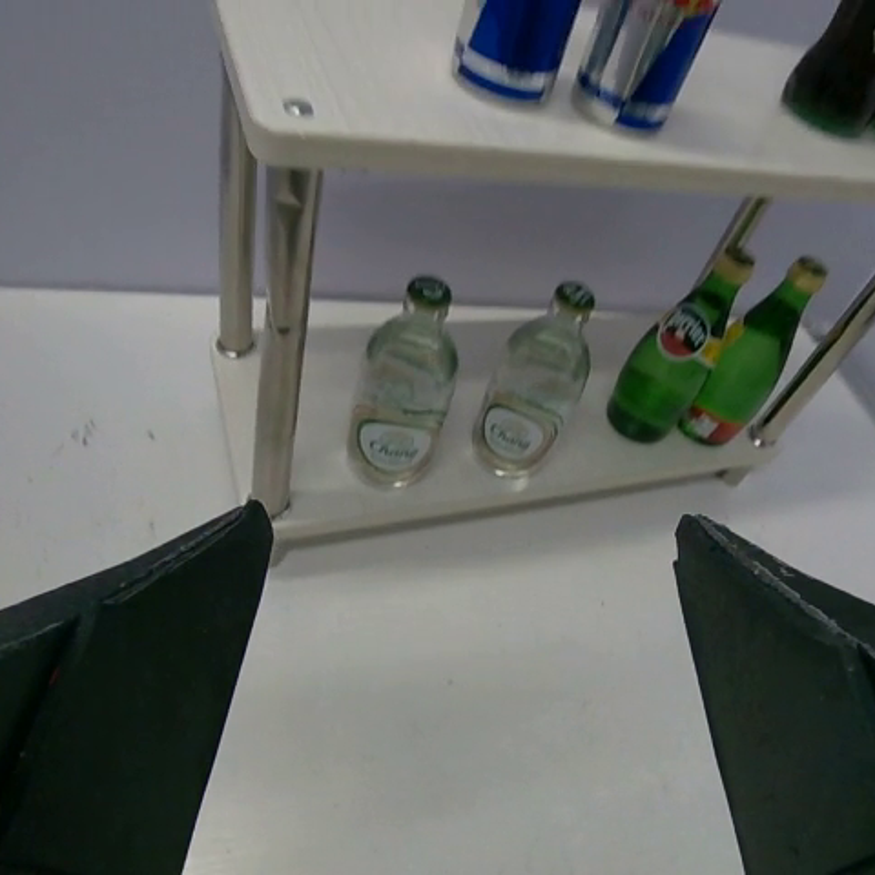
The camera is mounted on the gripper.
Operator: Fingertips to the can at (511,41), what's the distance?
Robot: 268 millimeters
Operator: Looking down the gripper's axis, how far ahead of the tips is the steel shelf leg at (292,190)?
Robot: 196 millimeters
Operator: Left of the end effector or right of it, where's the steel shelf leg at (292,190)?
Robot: left
